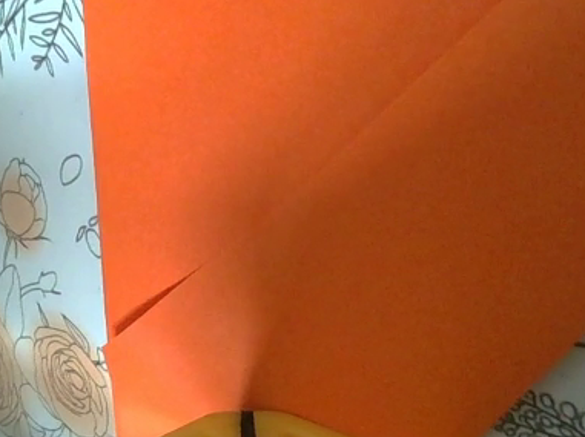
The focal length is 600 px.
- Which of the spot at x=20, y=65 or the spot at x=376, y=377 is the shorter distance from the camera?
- the spot at x=376, y=377
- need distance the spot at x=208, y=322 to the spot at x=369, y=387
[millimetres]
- 27 millimeters
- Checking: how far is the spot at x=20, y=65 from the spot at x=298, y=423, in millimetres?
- 80 millimeters
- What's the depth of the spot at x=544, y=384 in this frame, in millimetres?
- 66 millimeters
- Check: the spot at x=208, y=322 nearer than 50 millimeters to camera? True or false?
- false
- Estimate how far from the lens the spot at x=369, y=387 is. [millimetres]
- 79 millimeters
